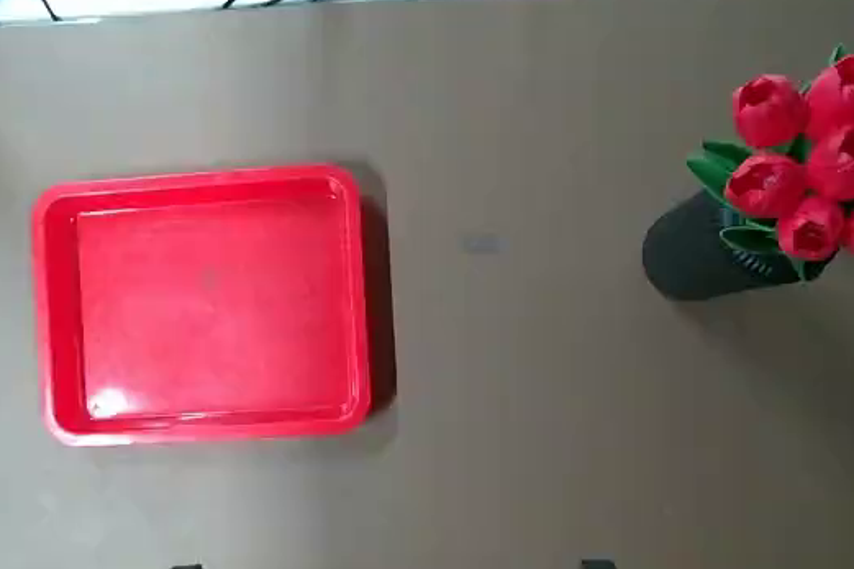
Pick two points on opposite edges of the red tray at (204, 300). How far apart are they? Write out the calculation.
Physical size: about 26.2 cm
Edges: (203, 172), (217, 437)
Apparent size = sqrt((217 - 203)^2 + (437 - 172)^2) = 265 px
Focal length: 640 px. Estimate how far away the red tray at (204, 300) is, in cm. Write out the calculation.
Depth = focal length * physical size / apparent size = 640 * 26.2 / 265 = 63.3 cm
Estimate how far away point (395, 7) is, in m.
0.65
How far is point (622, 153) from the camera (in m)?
0.64
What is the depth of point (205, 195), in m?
0.64
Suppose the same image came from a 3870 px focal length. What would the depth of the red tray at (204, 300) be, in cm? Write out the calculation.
Depth = focal length * physical size / apparent size = 3870 * 26.2 / 265 = 382.6 cm
